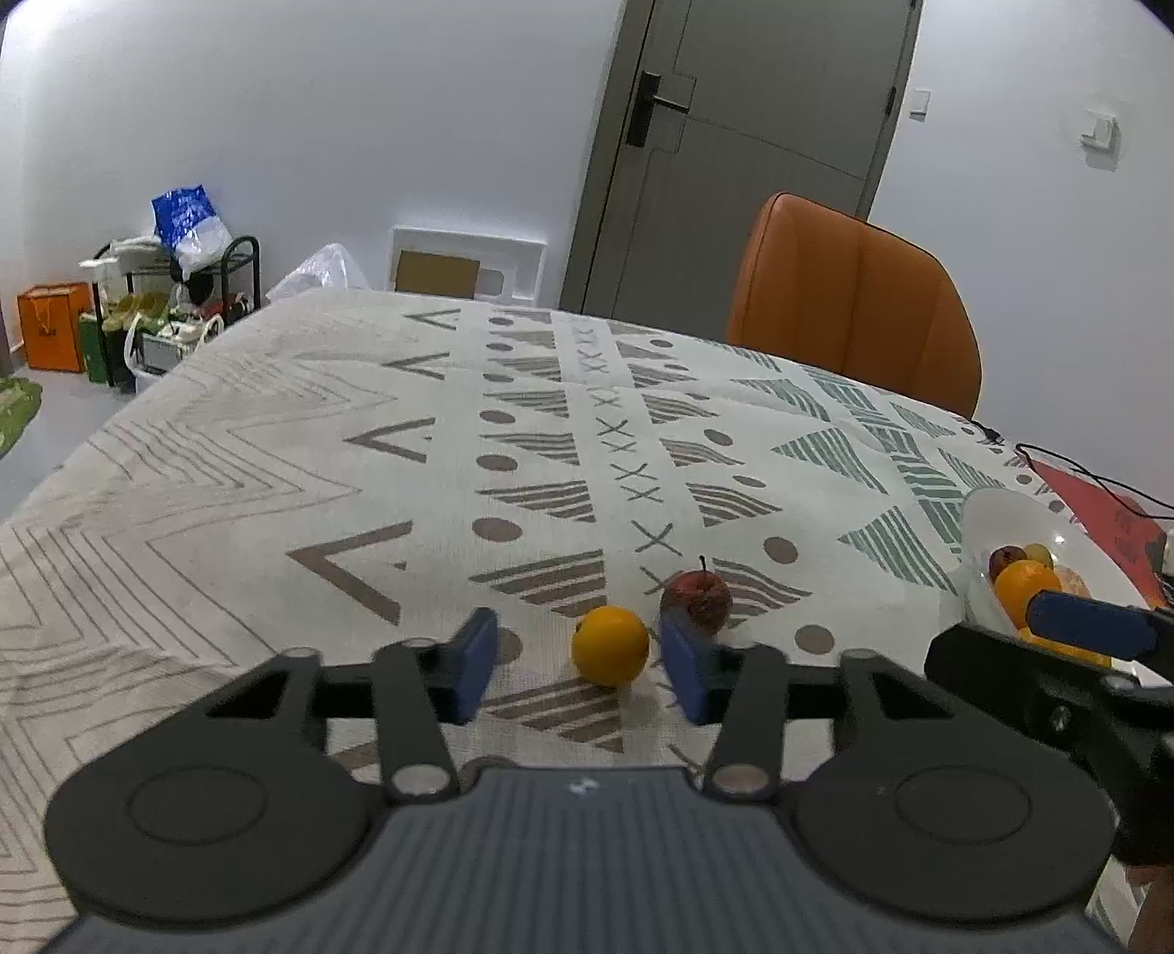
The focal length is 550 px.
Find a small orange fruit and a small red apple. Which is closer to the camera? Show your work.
Small orange fruit: at (609, 643), depth ≈ 15.9 cm
Small red apple: at (698, 591), depth ≈ 18.8 cm
Depths: 15.9 < 18.8
Answer: small orange fruit
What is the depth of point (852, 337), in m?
0.732
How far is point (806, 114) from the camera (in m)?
1.266
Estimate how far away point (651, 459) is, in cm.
27.6
